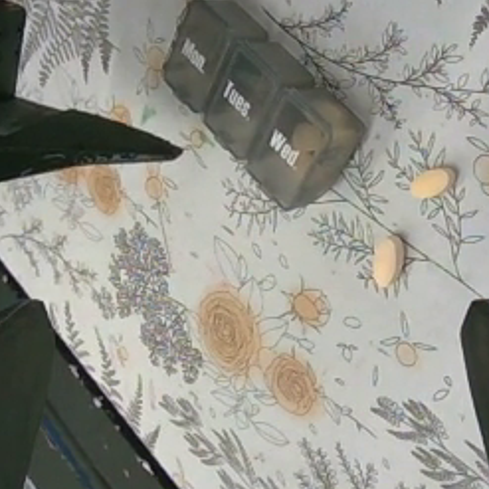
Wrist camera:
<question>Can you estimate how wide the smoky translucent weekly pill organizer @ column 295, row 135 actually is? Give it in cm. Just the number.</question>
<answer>4.3</answer>
